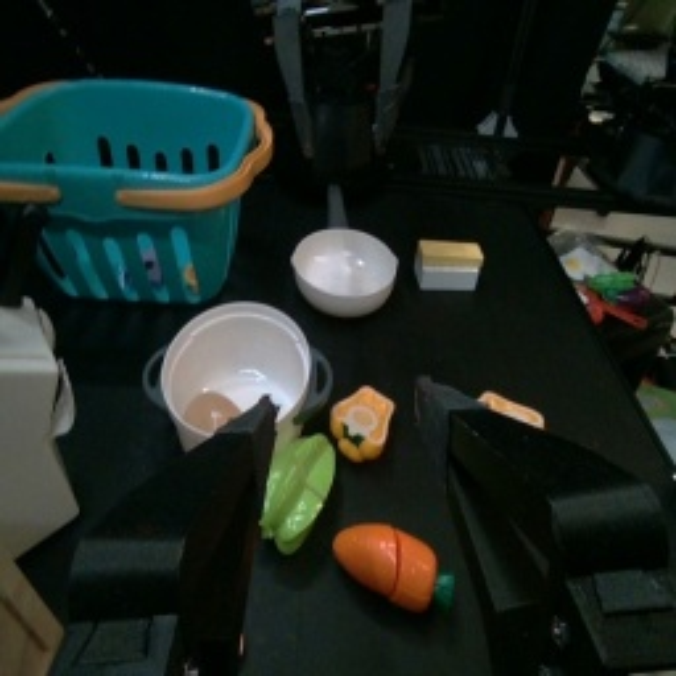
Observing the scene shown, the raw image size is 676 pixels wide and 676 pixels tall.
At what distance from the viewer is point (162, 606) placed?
6.9 centimetres

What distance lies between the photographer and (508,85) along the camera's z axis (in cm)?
85.1

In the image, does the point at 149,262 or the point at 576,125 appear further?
the point at 576,125

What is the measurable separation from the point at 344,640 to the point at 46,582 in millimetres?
211

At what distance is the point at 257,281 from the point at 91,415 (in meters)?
0.215

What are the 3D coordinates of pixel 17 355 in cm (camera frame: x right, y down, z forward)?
(-19.4, 0.6, 24.6)

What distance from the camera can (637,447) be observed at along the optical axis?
1.295 ft

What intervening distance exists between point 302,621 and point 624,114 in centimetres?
84.0

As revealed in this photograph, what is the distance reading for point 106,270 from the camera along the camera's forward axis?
1.412ft

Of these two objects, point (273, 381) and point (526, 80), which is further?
point (526, 80)

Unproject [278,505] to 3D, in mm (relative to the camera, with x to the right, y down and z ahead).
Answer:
(-42, 85, 286)

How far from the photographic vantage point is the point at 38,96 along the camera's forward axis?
1.534 feet

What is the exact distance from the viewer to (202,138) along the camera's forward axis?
1.739ft

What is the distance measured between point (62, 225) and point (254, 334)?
19.9 centimetres

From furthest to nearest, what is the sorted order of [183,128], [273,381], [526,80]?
[526,80] → [183,128] → [273,381]

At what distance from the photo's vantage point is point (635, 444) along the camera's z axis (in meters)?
0.397

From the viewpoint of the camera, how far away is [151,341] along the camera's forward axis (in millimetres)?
436

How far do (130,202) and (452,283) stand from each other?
368 millimetres

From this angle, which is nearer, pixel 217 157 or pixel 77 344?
pixel 77 344

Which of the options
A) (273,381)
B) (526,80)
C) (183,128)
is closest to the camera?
(273,381)

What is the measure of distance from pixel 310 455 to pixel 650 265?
3.629 feet

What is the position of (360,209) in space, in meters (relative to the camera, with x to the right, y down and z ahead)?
(0.032, -0.151, 0.634)

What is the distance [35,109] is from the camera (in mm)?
464
